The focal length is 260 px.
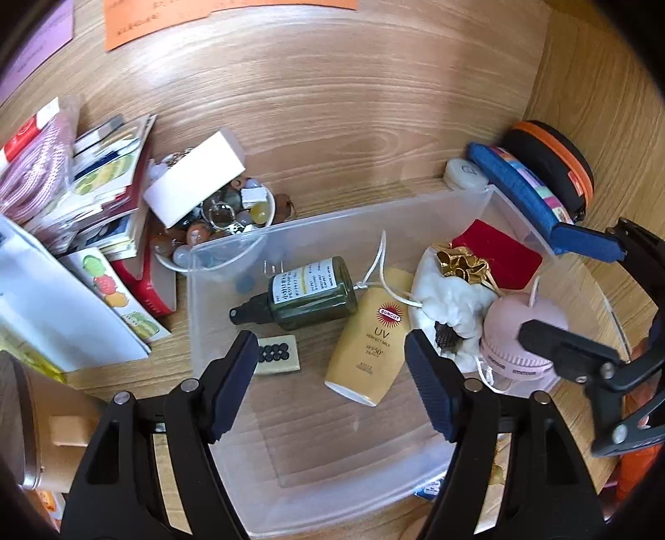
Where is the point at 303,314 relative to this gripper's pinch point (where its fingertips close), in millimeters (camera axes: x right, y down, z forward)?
(-18, -6, 30)

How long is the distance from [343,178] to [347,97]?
97mm

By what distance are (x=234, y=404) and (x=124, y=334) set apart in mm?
139

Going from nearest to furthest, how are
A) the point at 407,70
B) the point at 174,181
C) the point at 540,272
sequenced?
the point at 174,181 < the point at 540,272 < the point at 407,70

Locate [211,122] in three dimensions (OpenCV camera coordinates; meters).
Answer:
(-0.104, -0.126, 0.175)

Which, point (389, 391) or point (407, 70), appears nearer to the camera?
point (389, 391)

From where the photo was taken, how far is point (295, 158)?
238 millimetres

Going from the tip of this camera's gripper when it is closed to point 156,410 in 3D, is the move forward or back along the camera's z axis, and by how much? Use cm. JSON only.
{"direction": "back", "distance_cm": 6.8}

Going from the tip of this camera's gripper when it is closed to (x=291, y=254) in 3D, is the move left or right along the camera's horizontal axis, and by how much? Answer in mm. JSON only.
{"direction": "left", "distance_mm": 29}

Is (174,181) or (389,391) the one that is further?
(389,391)

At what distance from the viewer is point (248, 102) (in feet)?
0.58

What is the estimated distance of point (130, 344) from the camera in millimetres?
151

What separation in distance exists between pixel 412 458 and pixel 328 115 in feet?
0.97

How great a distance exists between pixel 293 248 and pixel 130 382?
0.603ft

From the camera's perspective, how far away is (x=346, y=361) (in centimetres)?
15.1

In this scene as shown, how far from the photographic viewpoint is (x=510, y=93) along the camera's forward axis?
23.7 centimetres

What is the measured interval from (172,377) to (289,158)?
0.742ft

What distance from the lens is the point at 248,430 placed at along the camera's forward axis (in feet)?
0.47

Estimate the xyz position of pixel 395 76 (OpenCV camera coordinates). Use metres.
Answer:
(0.063, -0.194, 0.198)

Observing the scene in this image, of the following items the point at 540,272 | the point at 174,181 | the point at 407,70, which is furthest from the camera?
the point at 407,70

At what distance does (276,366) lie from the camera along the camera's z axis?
157 mm

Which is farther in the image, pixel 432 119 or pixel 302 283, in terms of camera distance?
pixel 432 119

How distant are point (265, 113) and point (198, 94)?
64mm

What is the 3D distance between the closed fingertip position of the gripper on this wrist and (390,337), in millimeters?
49

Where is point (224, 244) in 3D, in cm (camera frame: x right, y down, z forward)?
(-6.9, -1.6, 15.2)

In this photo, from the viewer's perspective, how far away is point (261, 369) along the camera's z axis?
155 mm

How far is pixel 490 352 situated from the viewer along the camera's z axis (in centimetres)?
13.0
